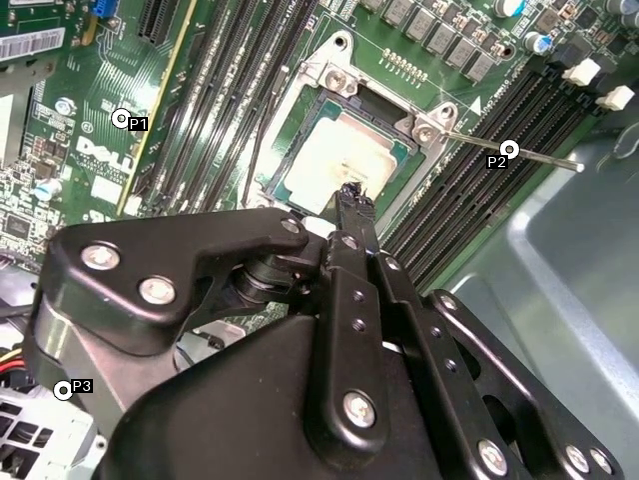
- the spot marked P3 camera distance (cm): 7
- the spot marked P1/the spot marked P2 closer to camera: spot marked P2
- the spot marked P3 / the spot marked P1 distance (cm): 14
